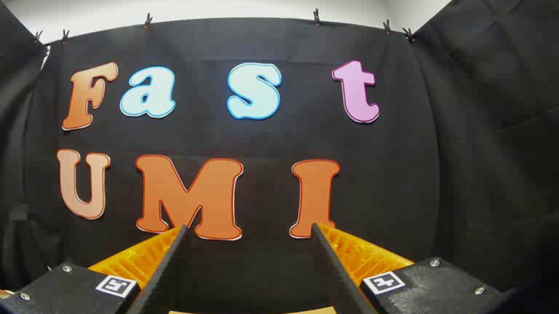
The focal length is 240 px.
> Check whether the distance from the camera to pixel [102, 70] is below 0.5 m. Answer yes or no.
No
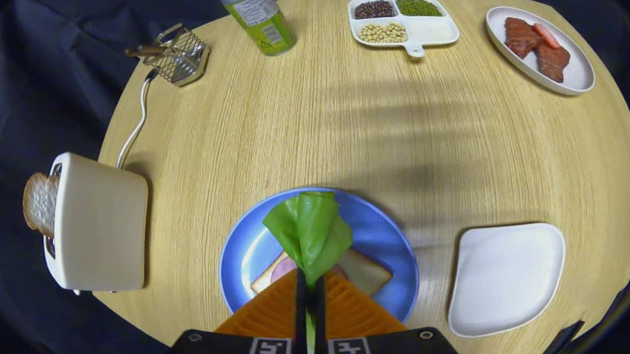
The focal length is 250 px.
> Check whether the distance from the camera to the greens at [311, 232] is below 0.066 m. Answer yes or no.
No
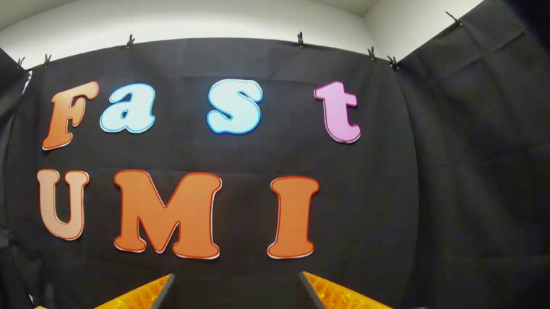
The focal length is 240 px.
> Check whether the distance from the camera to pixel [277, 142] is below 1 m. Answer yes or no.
Yes
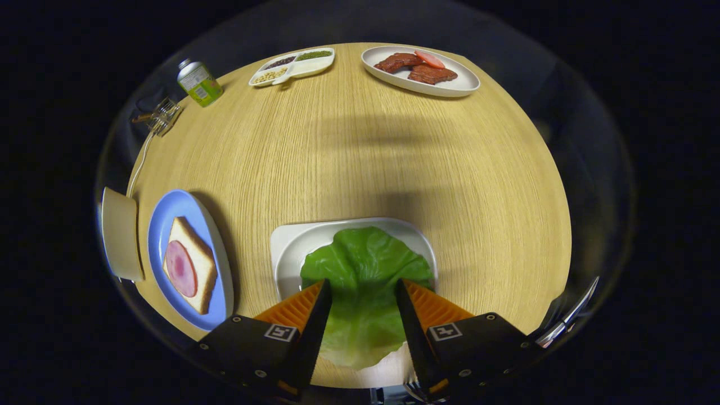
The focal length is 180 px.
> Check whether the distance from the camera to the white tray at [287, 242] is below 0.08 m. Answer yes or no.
No
